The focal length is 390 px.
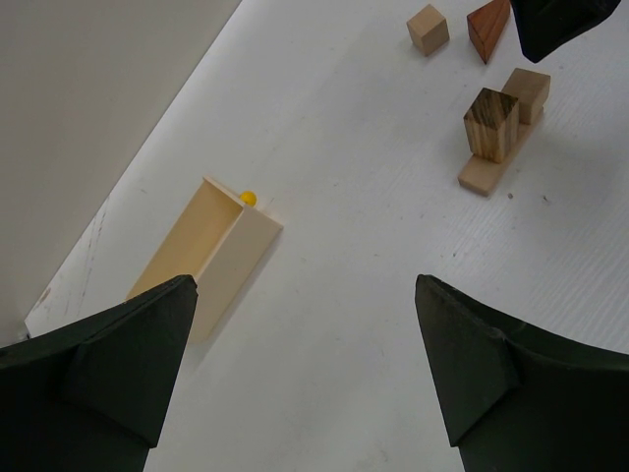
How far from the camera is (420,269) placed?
1.187 feet

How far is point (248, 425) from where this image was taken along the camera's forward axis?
398mm

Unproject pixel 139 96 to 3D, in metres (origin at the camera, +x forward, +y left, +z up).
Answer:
(0.547, 0.255, 0.207)

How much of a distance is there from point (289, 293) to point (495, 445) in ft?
1.120

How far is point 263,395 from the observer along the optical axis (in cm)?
39.8

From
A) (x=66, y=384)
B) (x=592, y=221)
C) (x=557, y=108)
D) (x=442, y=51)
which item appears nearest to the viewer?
(x=66, y=384)

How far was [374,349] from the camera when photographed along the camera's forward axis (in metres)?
0.361

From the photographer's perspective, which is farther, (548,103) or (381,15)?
(381,15)

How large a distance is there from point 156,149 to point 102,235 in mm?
155

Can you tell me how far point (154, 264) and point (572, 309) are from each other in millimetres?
401

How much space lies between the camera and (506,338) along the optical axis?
0.083 m

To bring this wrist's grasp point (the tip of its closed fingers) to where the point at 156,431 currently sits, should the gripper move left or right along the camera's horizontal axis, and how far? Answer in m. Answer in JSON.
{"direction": "left", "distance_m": 0.043}

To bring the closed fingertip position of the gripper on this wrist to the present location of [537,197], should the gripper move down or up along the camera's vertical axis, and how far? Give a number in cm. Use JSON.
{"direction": "up", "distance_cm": 5.5}

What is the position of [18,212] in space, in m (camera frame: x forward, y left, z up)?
(0.522, 0.410, 0.039)

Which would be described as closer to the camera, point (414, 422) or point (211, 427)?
point (414, 422)

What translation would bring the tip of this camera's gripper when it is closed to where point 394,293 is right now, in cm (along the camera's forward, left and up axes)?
(21.7, -8.0, -3.3)

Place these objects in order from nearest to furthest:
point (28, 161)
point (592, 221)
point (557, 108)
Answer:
point (592, 221)
point (557, 108)
point (28, 161)

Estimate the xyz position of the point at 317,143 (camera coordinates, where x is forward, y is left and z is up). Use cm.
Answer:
(45.1, -0.1, 11.5)

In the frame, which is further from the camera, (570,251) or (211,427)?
(211,427)

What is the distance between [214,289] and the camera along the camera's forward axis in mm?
409

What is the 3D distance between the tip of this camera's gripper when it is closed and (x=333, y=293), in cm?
24.8

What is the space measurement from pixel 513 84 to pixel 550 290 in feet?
0.574

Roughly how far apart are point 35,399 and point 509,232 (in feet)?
1.140

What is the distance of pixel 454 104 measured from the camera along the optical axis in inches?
15.31

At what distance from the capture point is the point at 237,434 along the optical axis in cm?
40.1

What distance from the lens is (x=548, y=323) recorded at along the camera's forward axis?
1.000 feet

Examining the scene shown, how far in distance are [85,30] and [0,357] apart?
0.525m
